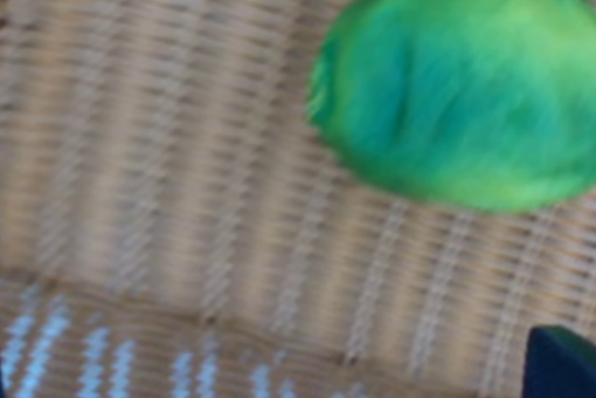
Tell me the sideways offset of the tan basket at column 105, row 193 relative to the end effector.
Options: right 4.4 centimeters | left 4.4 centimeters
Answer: left 4.4 centimeters
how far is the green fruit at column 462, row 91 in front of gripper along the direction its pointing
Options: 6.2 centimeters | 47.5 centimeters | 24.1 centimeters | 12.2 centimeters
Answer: 6.2 centimeters
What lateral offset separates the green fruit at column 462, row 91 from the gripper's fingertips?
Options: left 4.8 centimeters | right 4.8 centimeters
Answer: right 4.8 centimeters
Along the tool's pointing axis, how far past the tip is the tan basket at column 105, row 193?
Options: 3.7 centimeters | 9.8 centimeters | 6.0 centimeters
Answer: 9.8 centimeters
